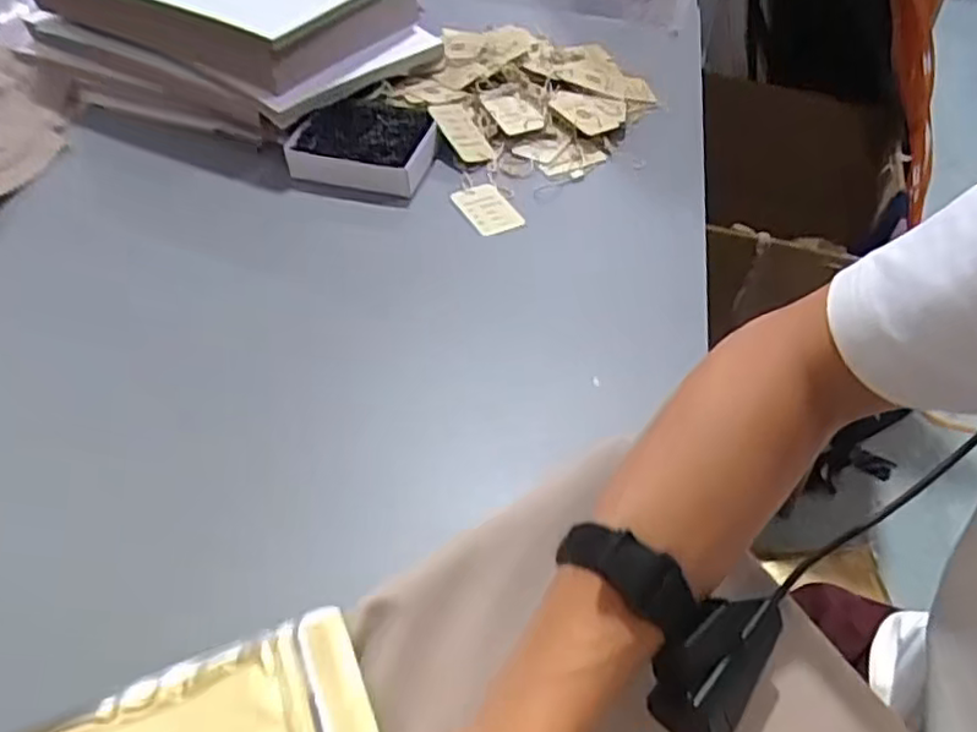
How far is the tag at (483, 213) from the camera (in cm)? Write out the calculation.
Edges: (450, 196), (524, 225)
Real size ≈ 6.6 cm
Size in the image = √((524 - 450)² + (225 - 196)²) = 79 px
Focal length ≈ 760 px
Depth = focal length · real size / size in the image = 760 · 6.6 / 79 = 63.5 cm
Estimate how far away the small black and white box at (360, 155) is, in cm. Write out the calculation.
Edges: (292, 132), (434, 158)
Real size ≈ 12.3 cm
Size in the image = √((434 - 292)² + (158 - 132)²) = 144 px
Depth = focal length · real size / size in the image = 760 · 12.3 / 144 = 64.9 cm
